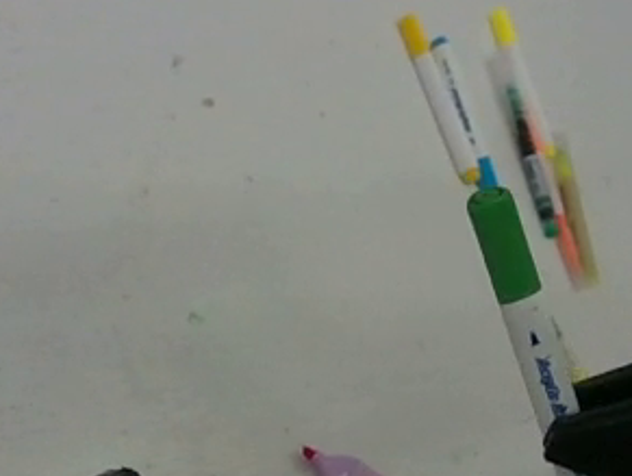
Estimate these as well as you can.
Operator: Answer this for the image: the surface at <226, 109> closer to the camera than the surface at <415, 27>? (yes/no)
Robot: yes
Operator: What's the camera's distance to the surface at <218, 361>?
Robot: 0.409 meters
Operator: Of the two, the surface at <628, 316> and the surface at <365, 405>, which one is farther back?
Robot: the surface at <628, 316>
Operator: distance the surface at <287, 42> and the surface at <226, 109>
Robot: 0.072 meters
